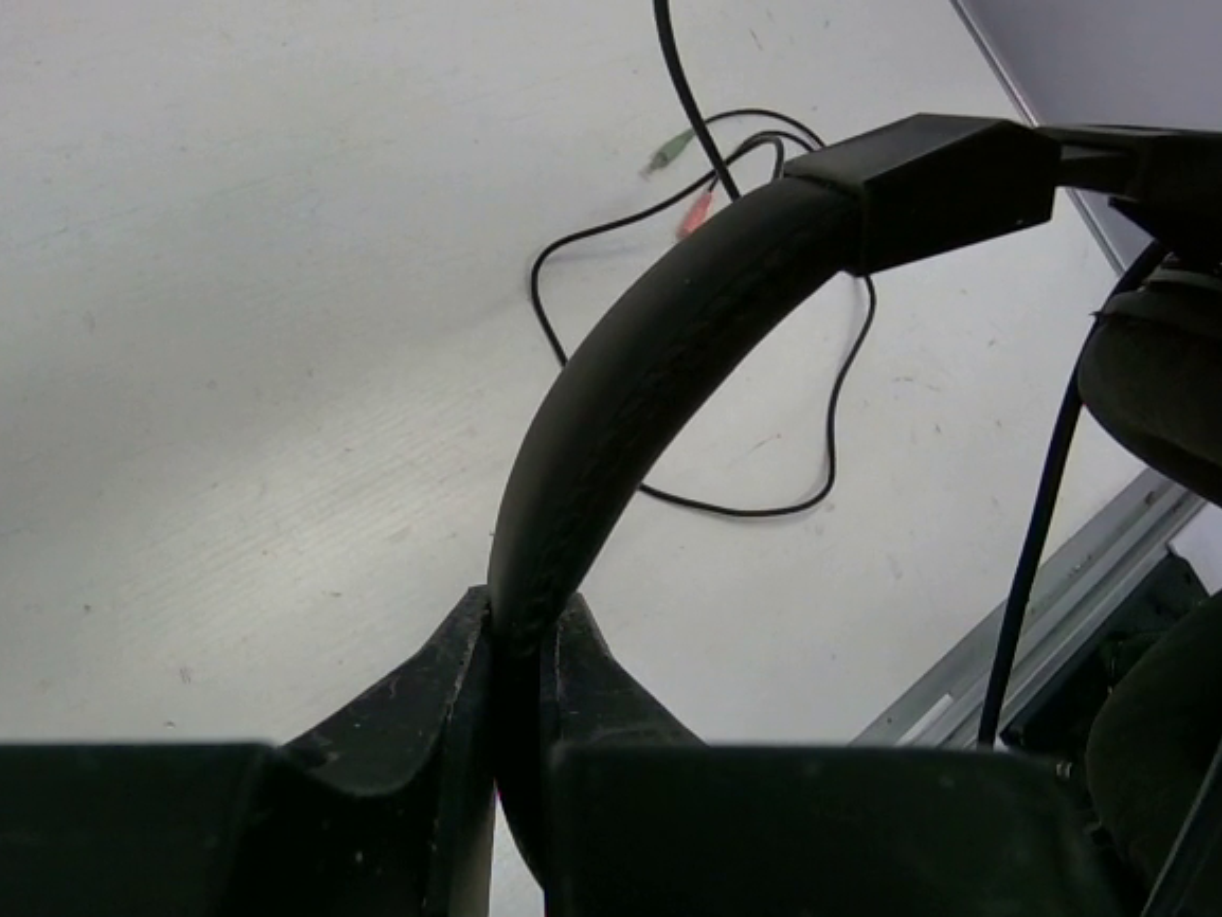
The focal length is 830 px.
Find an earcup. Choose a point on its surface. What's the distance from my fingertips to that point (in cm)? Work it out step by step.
Where the fingertips would meet: at (528, 609), depth ≈ 14.9 cm
Earcup: at (1163, 369), depth ≈ 11.4 cm
Ahead = object depth − fingertip depth = 11.4 − 14.9 = -3.5 cm
Right of the fingertips ≈ 9.0 cm
Down from the fingertips ≈ -3.7 cm
Straight-line distance = √(ahead² + right² + down²) = √((-3.5)² + 9.0² + (-3.7)²) = 10.3 cm
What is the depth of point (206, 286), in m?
0.36
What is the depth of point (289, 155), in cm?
38.9
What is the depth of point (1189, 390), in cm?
11.2
